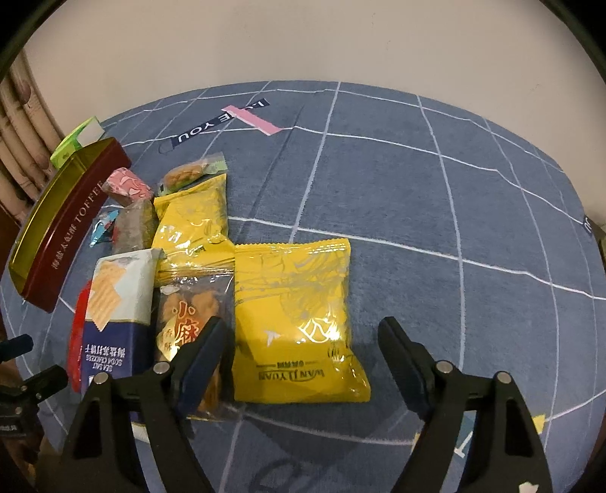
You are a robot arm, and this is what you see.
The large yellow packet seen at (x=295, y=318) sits 4.6in from the camera.
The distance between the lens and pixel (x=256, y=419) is 4.2in.
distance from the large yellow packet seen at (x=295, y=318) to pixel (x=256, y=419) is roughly 2.5in
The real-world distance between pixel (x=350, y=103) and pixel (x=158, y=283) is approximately 11.7in.
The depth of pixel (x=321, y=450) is 3.8in.
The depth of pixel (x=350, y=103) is 10.0in.
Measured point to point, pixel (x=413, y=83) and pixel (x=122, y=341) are 17.8in apart.
